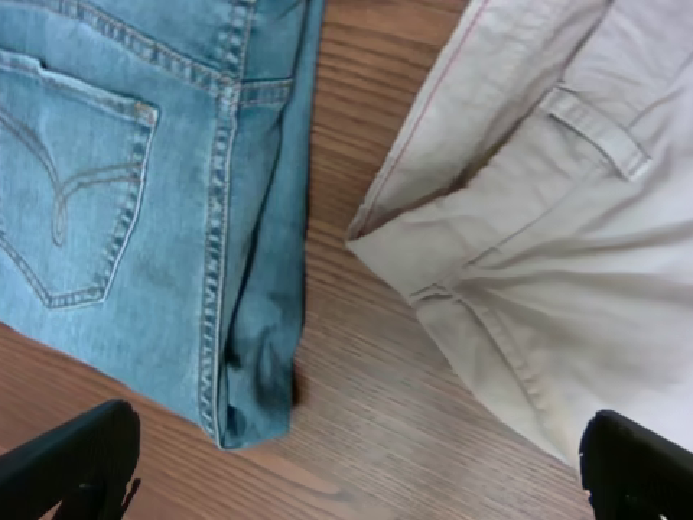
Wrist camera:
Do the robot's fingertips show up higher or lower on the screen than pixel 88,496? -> Higher.
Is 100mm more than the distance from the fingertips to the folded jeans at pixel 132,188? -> No.
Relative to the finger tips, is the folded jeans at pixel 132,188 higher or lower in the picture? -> Higher.
